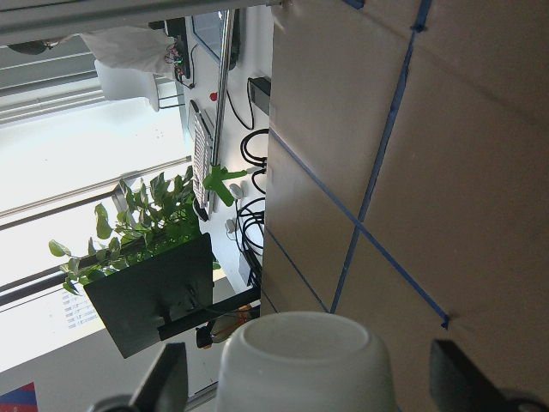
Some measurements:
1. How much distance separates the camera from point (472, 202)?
35.5 cm.
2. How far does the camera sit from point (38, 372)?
234.1 cm.
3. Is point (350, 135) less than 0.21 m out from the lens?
No.
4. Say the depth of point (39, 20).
37.4 cm.
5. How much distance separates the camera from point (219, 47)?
85.5 cm.
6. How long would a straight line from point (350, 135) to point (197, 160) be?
92.4 cm.
